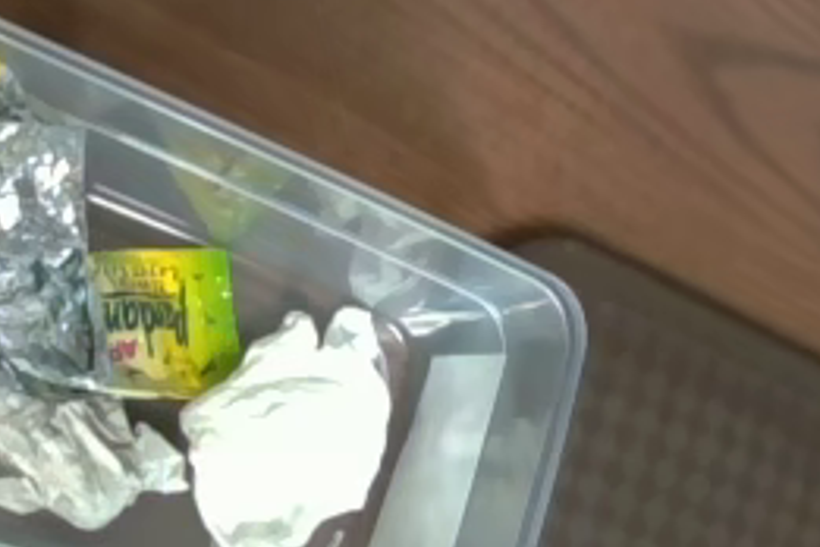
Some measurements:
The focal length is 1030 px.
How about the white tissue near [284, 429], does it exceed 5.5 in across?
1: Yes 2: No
2
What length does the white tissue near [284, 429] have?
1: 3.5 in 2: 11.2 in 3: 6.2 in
1
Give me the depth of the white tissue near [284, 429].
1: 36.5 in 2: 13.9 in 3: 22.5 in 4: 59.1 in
2
